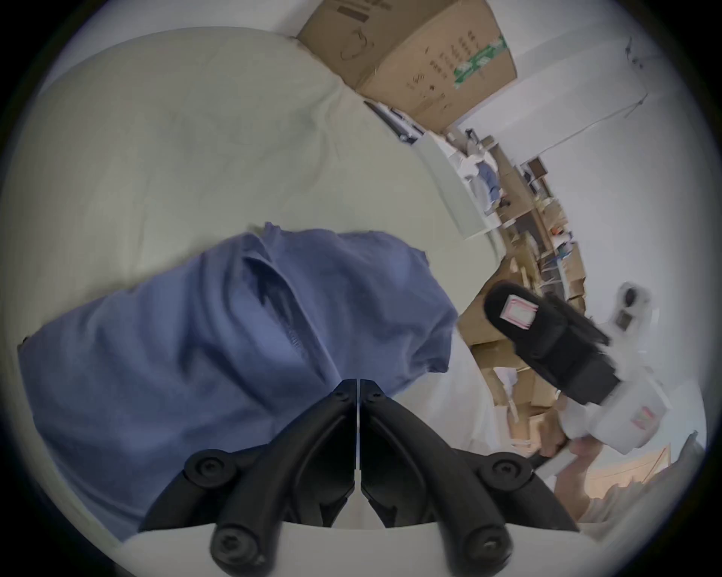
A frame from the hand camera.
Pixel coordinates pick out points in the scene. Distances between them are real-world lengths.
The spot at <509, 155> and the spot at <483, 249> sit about 2314 mm from each other.
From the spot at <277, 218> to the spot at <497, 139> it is 2818 mm.
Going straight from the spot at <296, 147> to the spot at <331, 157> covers 51 mm.
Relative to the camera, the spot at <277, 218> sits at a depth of 181 mm.
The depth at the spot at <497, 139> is 1733 mm.
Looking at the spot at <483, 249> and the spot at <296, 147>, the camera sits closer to the spot at <296, 147>.
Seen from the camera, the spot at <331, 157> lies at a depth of 252 mm.
